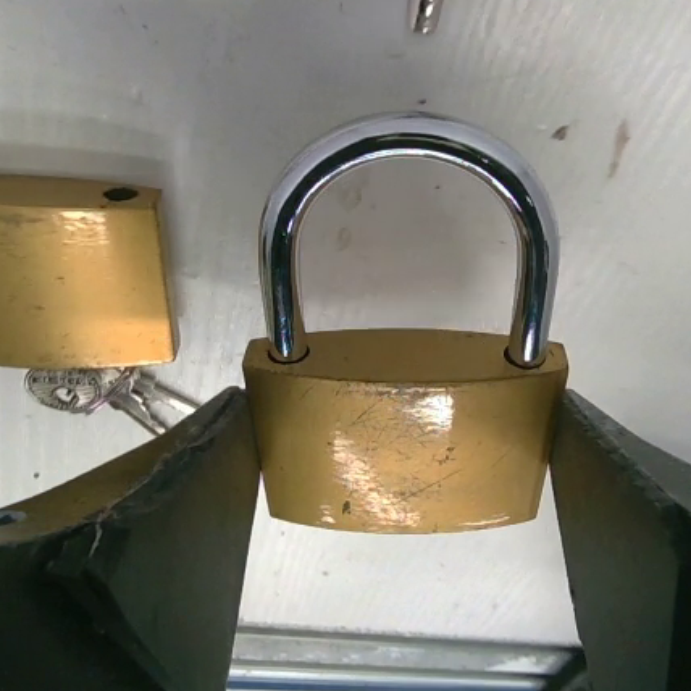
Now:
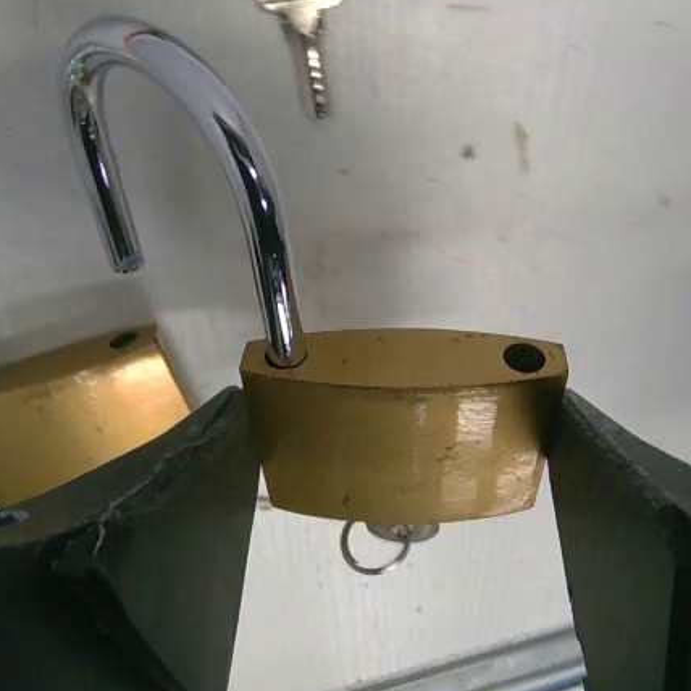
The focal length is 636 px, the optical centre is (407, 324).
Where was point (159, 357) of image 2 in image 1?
[151, 223]
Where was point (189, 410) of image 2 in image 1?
[165, 295]
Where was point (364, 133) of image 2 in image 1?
[460, 67]
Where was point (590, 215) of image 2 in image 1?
[656, 248]
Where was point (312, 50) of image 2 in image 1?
out of view
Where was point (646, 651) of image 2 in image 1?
on the gripper
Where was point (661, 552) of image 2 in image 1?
on the gripper
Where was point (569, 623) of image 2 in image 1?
[464, 636]
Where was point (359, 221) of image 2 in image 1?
[417, 163]
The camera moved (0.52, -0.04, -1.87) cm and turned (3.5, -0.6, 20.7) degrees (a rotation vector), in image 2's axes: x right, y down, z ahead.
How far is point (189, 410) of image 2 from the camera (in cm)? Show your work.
In image 1: (165, 295)
Lens distortion: small
Without the rotation = (165, 295) rotated by (-3.5, 0.6, -20.7) degrees = (184, 419)
Parallax in y = 419 − 410 = 9 px, too small to triangulate
Depth by eye ≈ 17.3 cm
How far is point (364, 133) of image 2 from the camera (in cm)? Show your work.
In image 1: (460, 67)
Lens distortion: small
Without the rotation = (460, 67) rotated by (-3.5, 0.6, -20.7) degrees = (380, 107)
Parallax in y = 107 − 133 = -26 px
Pixels from centre = 107 − 324 = -217 px
Depth = (focal length × move down − pixels from centre × move ahead) ÷ parallax = (636 × (-0.04) − (-217) × (-1.87)) ÷ (-26) = (-25.44 − 405.79) ÷ (-26) = -431.23 ÷ (-26) = 16.6 cm
